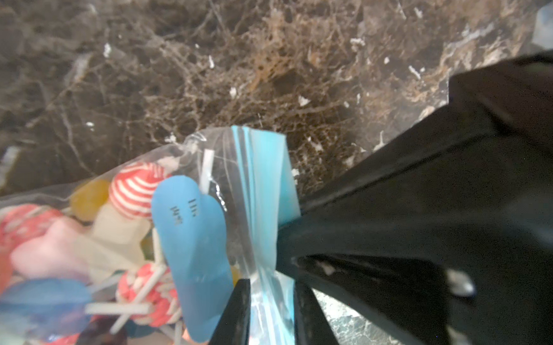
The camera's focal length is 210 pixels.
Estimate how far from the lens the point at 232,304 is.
3.0 inches
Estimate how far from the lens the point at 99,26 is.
2.9 inches
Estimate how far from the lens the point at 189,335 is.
3.1 inches
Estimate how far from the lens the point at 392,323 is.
2.7 inches
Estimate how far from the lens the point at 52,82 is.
2.8 inches
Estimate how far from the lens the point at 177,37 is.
3.2 inches
